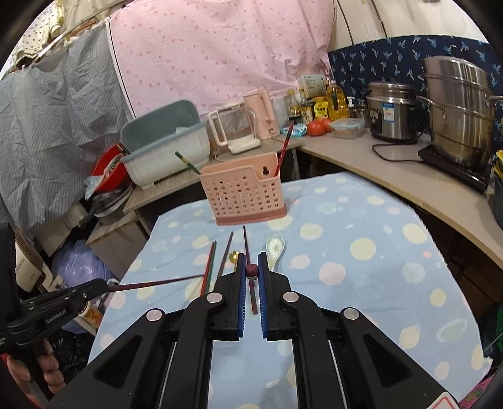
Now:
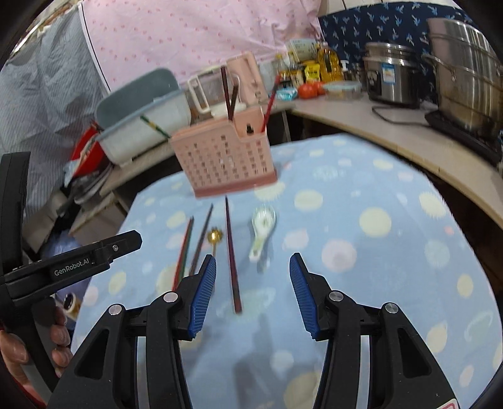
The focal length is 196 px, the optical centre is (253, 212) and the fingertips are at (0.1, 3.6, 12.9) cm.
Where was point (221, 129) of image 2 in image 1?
[243, 170]
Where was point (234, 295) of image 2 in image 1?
[252, 301]
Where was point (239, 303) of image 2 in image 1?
[255, 306]
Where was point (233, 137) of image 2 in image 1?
[252, 178]
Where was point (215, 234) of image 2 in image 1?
[236, 255]
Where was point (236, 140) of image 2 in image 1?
[255, 181]
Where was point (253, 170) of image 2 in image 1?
[267, 205]
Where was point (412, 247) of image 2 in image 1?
[392, 267]
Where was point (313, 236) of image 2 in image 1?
[313, 259]
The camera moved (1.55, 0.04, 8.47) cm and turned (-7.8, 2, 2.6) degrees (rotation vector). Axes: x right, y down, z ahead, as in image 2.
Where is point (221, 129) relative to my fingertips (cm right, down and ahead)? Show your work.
Same point in image 1: (243, 170)
Lens distortion: too large to triangulate
Depth ≈ 31.4 cm
Right of the camera ≈ -5.5 cm
Down from the camera ≈ -14.3 cm
From the fingertips = (right, down, depth) - fingertips = (-5.5, -14.3, 31.4) - (0.1, 3.6, 12.9) = (-5.6, -17.9, 18.5) cm
If I closed now, would that point be between the fingertips? no
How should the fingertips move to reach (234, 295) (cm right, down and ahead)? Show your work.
Same point in image 1: (252, 301)
Lens distortion: too large to triangulate
Depth ≈ 22.5 cm
Right of the camera ≈ -2.3 cm
Down from the camera ≈ 10.3 cm
From the fingertips = (right, down, depth) - fingertips = (-2.3, 10.3, 22.5) - (0.1, 3.6, 12.9) = (-2.4, 6.7, 9.6) cm
If I closed now, would that point be between the fingertips? no
